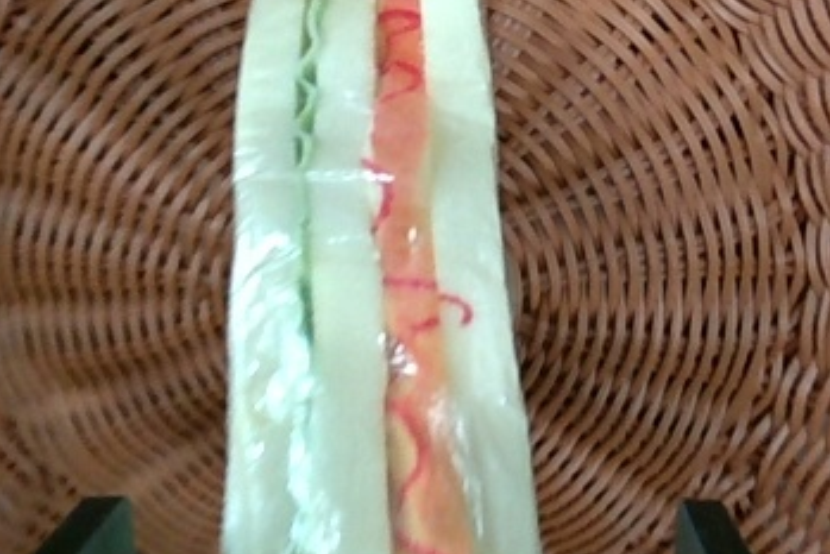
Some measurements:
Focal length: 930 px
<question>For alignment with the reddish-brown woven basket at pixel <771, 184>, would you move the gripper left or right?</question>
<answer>Right.</answer>
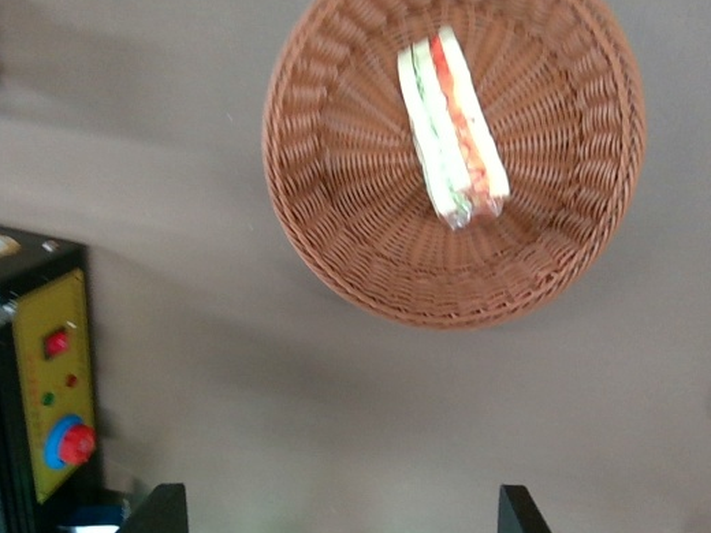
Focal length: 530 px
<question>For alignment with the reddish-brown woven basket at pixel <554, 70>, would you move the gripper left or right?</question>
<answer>Right.</answer>
